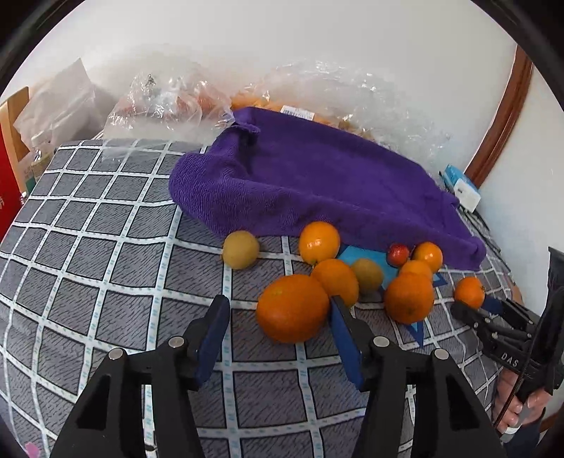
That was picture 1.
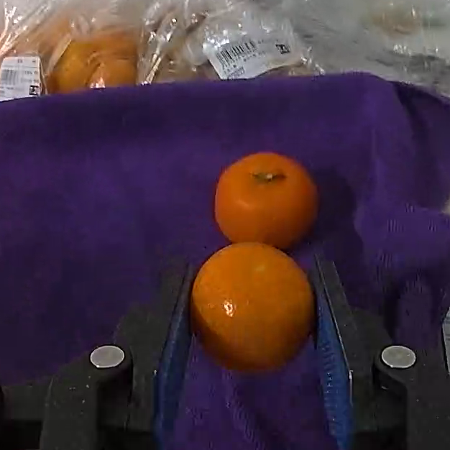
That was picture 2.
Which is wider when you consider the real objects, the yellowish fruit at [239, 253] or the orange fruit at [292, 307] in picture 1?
the orange fruit
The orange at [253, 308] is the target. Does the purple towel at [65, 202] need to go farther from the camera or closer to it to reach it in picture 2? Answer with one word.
closer
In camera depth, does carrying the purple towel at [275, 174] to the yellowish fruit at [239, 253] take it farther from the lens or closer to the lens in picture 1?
closer
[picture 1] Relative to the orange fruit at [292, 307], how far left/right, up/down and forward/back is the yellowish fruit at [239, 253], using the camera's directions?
31 millimeters left, 24 millimeters up, 33 millimeters forward
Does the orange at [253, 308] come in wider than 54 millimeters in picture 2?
no
